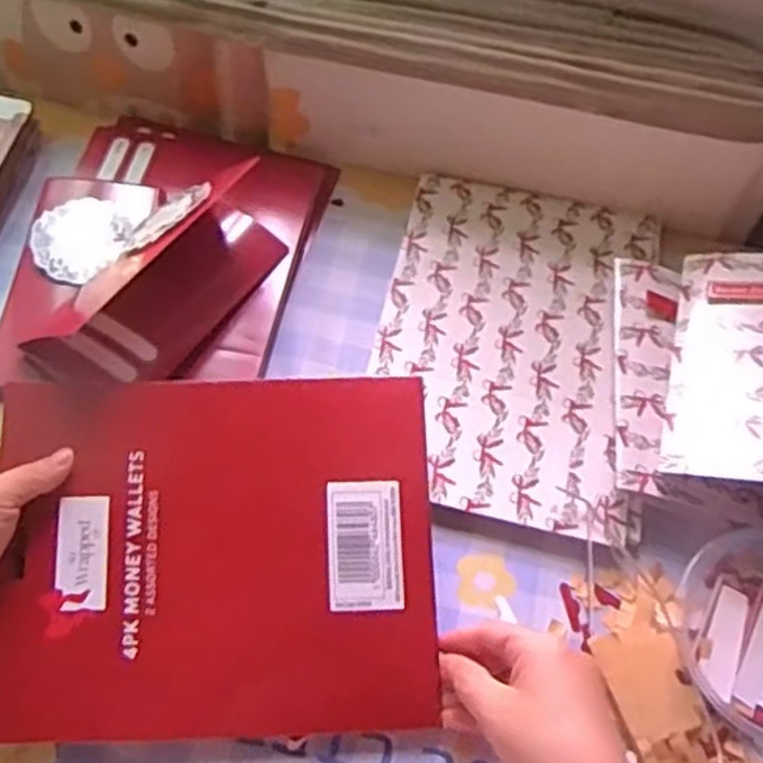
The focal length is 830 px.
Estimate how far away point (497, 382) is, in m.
0.548
